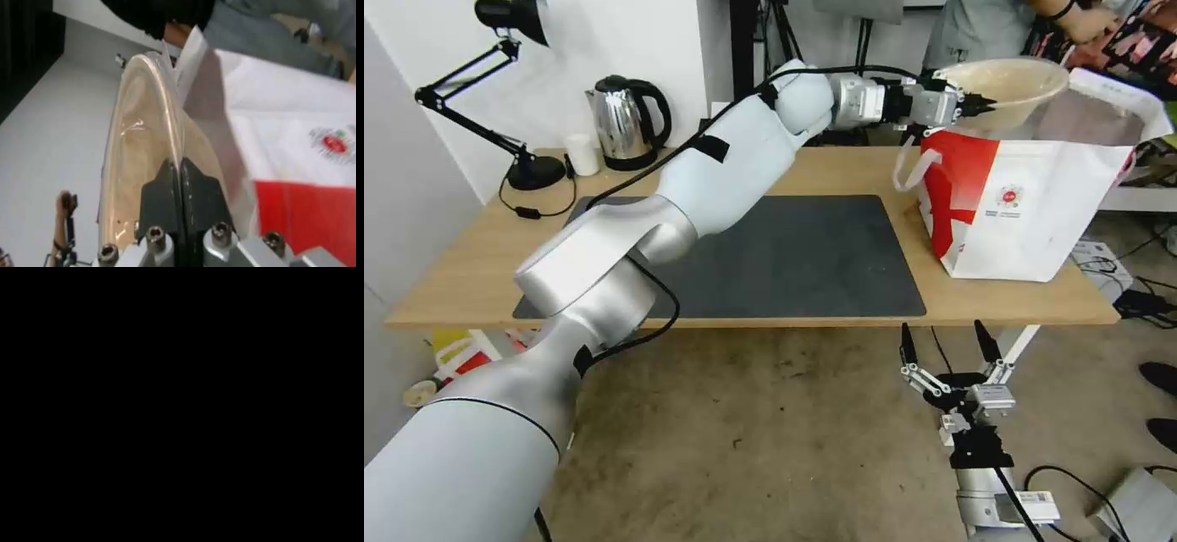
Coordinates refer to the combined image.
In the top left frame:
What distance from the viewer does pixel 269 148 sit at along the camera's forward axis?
239mm

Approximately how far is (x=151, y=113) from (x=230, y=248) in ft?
0.348

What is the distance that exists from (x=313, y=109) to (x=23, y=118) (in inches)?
158.60

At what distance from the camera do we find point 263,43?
3.452 feet

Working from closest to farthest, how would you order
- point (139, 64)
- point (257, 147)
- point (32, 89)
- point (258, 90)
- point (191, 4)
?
point (139, 64), point (257, 147), point (258, 90), point (191, 4), point (32, 89)

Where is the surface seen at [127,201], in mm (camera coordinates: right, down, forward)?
(-40, 41, 194)

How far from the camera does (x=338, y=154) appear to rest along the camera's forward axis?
24.8 cm

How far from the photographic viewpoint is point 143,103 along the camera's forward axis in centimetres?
18.6

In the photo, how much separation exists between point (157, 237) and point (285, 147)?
0.187 meters

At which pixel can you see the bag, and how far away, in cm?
[298, 113], 28.0 cm

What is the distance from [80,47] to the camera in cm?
500.5

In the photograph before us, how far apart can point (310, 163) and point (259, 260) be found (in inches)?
7.24

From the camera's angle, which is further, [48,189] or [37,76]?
[37,76]

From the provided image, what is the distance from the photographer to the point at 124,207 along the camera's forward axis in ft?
0.641

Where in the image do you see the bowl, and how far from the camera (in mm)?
[135, 143], 192 mm

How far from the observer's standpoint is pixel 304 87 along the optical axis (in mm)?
308

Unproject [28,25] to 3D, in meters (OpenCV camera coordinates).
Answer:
(-2.433, -1.331, 3.894)

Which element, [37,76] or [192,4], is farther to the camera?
[37,76]

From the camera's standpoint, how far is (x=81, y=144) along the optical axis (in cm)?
365.7
